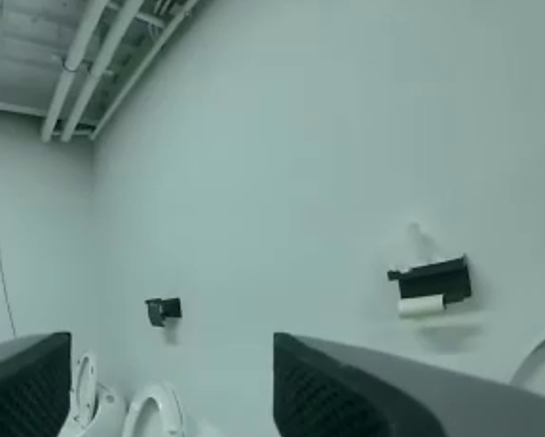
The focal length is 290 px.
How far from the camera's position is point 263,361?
982 millimetres

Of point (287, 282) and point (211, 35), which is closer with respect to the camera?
point (287, 282)

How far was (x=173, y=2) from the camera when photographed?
124.8cm

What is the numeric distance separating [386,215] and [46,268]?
2.149 metres

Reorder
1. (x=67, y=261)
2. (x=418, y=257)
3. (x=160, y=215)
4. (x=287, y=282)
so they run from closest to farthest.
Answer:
(x=418, y=257) → (x=287, y=282) → (x=160, y=215) → (x=67, y=261)

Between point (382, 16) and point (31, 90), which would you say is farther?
point (31, 90)

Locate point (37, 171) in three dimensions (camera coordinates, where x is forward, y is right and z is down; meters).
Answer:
(1.751, -1.857, -0.367)

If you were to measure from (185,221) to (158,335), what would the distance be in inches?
25.62

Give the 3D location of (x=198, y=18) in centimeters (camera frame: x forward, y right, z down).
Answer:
(129.6, -32.4, -107.1)

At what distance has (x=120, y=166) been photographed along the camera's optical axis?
5.902 ft

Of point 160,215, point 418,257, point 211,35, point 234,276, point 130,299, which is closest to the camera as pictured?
point 418,257

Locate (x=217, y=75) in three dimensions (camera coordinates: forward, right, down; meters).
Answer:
(1.197, -0.217, -0.648)

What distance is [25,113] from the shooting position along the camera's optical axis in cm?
163.5

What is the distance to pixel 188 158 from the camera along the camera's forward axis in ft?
4.269

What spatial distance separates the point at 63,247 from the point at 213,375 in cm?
156.1

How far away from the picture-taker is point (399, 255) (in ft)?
2.466

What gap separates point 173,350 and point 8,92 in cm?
236.1

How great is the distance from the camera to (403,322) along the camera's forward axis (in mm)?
732

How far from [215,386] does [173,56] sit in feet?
5.613

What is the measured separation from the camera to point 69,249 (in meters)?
1.819

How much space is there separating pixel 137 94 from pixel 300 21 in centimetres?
129.9

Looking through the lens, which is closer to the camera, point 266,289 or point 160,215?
point 266,289

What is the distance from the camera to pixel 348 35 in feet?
2.715
